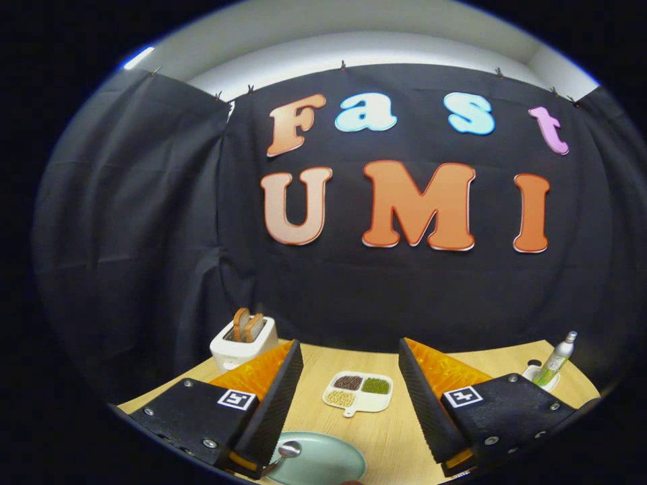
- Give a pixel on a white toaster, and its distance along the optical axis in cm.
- (243, 349), 40.3 centimetres
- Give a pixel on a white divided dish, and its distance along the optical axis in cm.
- (359, 393), 41.3 centimetres
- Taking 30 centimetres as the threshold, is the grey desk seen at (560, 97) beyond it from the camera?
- Not in frame.
